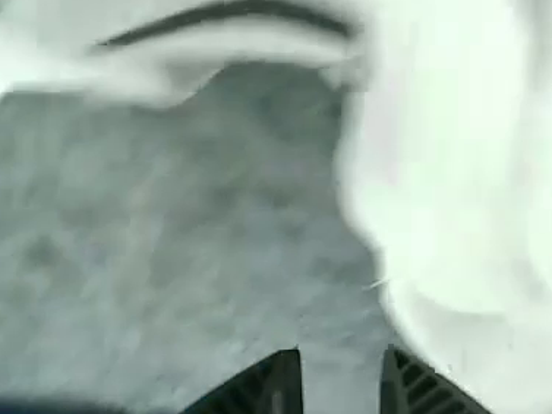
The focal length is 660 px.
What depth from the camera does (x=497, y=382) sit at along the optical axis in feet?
0.66

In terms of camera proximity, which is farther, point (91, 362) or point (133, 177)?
point (91, 362)

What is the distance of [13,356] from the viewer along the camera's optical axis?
0.654ft

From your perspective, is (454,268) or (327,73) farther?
(454,268)

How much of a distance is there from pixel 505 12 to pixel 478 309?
84mm

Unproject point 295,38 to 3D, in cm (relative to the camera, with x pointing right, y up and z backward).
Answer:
(0.5, 4.0, -16.2)

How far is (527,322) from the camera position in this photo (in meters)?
0.19

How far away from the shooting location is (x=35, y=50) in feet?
0.54

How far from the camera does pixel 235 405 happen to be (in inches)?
4.40

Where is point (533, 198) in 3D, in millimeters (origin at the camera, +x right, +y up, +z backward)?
(71, 3, -176)

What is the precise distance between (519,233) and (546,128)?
0.099 feet

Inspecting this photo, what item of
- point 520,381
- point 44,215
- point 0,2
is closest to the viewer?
point 0,2

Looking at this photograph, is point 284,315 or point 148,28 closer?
point 148,28

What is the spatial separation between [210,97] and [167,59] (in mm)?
13

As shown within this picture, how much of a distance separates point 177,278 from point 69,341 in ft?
0.13

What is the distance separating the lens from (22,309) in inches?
7.58

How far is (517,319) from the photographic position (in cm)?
19.2

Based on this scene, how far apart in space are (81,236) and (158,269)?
0.072 feet

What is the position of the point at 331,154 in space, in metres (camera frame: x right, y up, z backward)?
(0.015, 0.014, -0.173)

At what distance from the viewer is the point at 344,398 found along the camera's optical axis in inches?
8.12

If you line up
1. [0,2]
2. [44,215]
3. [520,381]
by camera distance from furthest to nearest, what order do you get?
[520,381] → [44,215] → [0,2]

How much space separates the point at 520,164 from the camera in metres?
0.17

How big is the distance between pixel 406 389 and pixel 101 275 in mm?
103
